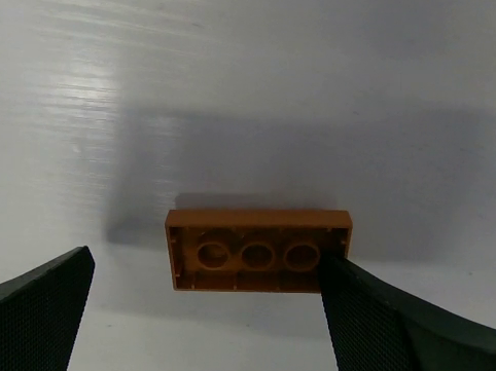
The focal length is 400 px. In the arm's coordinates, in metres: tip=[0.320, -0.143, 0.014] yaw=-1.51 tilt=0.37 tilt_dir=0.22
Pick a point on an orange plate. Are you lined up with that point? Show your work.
Orange plate: pixel (222, 249)
Where the gripper would land: (203, 256)
Gap right in the image ~ 0.007 m
Gap up in the image ~ 0.007 m
Image right, in the arm's axes = (cos(yaw), sin(yaw)) = (cos(-1.51), sin(-1.51)) = (0.061, -0.998)
Image up, in the arm's axes = (-sin(yaw), cos(yaw)) = (0.998, 0.061)
Move = gap right * image right + gap up * image up = 0.007 * (0.061, -0.998) + 0.007 * (0.998, 0.061) = (0.007, -0.007) m
Target = tip + move = (0.320, -0.143) + (0.007, -0.007) = (0.327, -0.150) m
Length of the move = sqrt(0.007**2 + (-0.007)**2) = 0.010 m
Lined up (within 0.02 m)? 0.010 < 0.02, so yes
